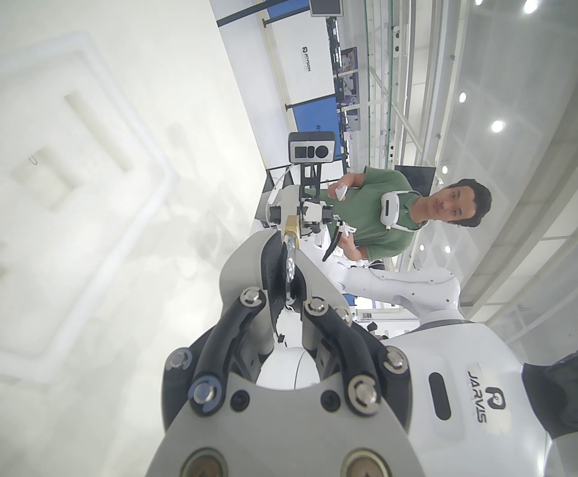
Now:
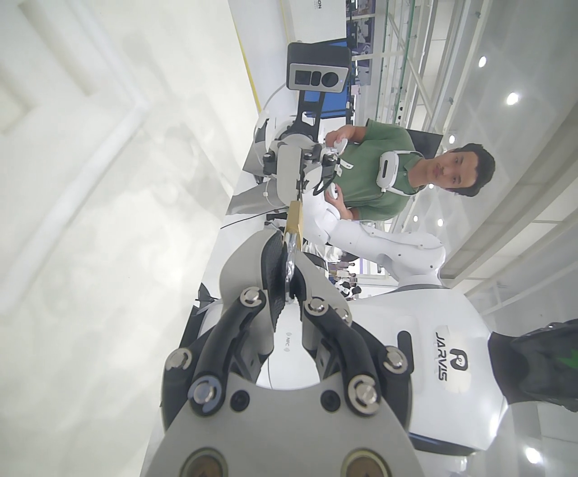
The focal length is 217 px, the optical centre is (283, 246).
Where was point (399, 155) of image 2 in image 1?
[398, 195]
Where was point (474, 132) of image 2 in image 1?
[465, 160]
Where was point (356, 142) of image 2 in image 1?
[356, 187]
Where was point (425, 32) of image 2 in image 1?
[405, 79]
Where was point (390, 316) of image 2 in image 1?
[417, 358]
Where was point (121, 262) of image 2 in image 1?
[148, 320]
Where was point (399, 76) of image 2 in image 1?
[386, 119]
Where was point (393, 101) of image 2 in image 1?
[383, 142]
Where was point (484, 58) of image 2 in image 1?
[464, 93]
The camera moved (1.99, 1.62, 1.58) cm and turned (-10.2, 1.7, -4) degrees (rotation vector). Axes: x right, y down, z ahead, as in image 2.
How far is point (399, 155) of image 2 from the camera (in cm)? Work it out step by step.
Same point in image 1: (398, 195)
Lens distortion: small
With the camera's turn undone = (398, 195) rotated by (10.2, -1.7, 4) degrees = (401, 162)
Parallax in y = 162 − 155 = 7 px, too small to triangulate
Depth by eye ≈ 100.0 cm
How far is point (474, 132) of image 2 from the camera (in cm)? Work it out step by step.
Same point in image 1: (465, 160)
Lens distortion: too large to triangulate
Depth by eye ≈ 348.7 cm
